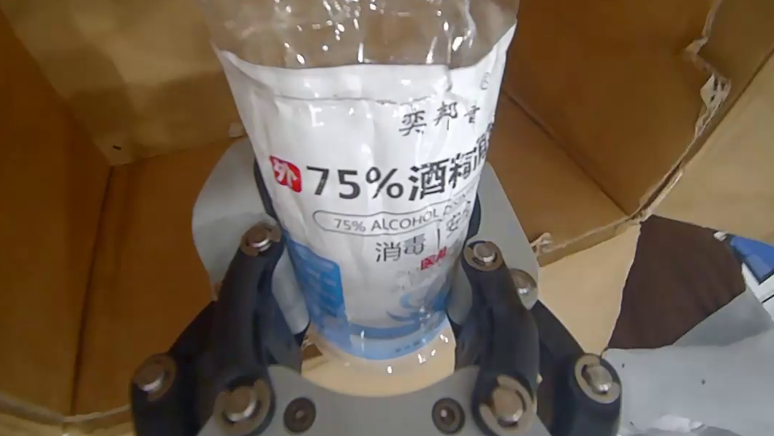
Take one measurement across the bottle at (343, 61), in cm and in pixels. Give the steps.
Actual size: about 5.7 cm
Edges: (213, 45), (499, 82)
Size in pixels = sqrt((499 - 213)^2 + (82 - 45)^2) = 288 px
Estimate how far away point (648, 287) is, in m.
0.59
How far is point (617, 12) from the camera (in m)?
0.17
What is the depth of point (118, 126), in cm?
20.5
